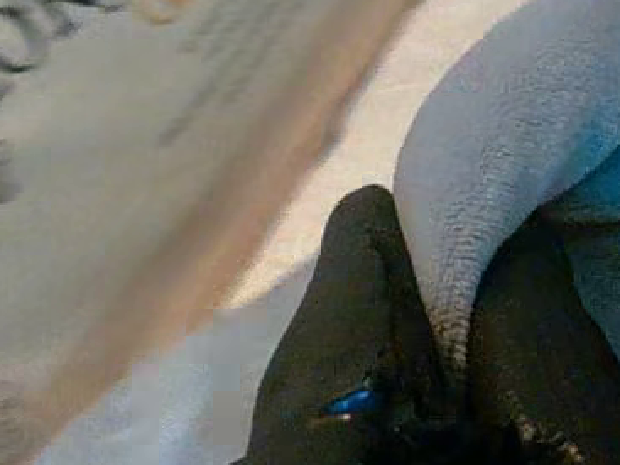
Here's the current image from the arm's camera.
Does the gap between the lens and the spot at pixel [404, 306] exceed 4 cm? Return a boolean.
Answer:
true
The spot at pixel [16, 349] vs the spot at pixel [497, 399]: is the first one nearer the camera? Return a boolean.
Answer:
false
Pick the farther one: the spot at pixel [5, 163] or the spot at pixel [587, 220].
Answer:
spot at pixel [5, 163]
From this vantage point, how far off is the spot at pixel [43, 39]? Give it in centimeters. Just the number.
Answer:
59.7
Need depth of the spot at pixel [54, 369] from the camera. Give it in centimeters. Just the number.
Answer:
58.0
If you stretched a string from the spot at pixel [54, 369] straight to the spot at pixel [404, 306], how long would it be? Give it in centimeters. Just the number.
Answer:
56.2
